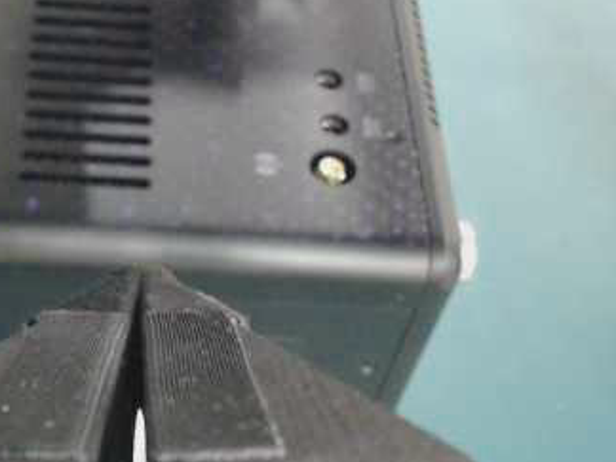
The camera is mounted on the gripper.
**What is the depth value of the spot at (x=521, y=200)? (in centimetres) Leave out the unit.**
56.0

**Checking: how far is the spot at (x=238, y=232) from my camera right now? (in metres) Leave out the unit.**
0.268

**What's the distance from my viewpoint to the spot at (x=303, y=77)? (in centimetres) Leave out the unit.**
29.8

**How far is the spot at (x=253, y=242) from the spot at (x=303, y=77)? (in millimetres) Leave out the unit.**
51

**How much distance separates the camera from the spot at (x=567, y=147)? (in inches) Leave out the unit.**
23.1

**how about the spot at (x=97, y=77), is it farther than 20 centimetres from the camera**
Yep

